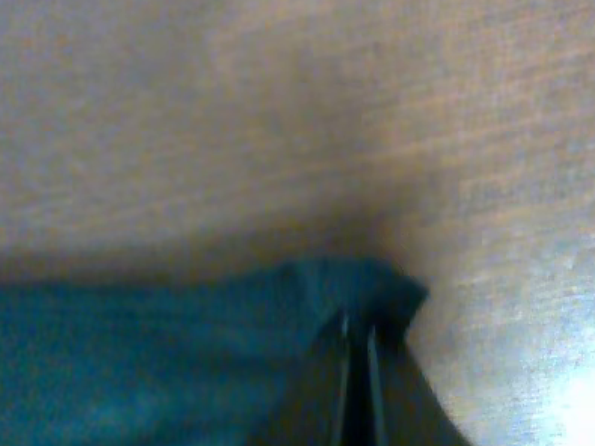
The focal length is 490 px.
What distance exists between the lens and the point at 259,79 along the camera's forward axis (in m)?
0.11

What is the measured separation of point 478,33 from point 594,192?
0.135ft

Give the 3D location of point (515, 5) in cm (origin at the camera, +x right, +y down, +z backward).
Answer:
(4.6, -4.6, -9.7)

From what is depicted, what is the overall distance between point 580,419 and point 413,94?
7.7cm

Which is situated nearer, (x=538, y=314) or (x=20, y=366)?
(x=538, y=314)

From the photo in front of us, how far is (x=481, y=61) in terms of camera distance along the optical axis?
0.325 ft

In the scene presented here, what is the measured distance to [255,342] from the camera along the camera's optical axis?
10.7 centimetres

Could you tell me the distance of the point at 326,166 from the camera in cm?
10.9

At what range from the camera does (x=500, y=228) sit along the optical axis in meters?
0.10

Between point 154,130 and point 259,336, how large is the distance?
0.05 meters

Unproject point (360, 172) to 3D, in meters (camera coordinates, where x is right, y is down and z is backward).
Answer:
(0.014, -0.011, -0.107)

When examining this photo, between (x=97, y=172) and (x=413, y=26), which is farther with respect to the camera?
(x=97, y=172)

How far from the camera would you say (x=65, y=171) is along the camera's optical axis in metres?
0.13

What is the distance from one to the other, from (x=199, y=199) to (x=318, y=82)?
1.52 inches

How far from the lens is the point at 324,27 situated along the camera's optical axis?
108mm

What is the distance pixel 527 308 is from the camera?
0.10m

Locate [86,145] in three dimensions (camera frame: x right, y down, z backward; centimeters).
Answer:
(-5.0, -1.9, -12.4)

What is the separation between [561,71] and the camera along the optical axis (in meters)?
0.10

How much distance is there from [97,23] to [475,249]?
0.341ft

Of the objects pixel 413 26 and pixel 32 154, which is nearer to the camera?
pixel 413 26

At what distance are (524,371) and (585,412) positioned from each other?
14 millimetres
